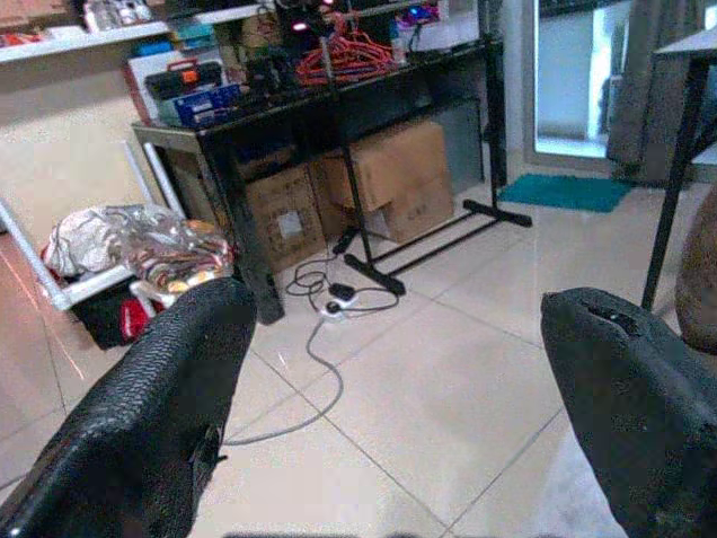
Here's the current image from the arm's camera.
In this picture, how far from the camera is the point at (173, 68)?
=> 1647 millimeters.
How much further from the camera does the point at (265, 380) appear to be than the point at (211, 311)?
=> 1274 millimeters.
I'd like the distance from the camera to the point at (681, 354).
=> 69 millimeters.
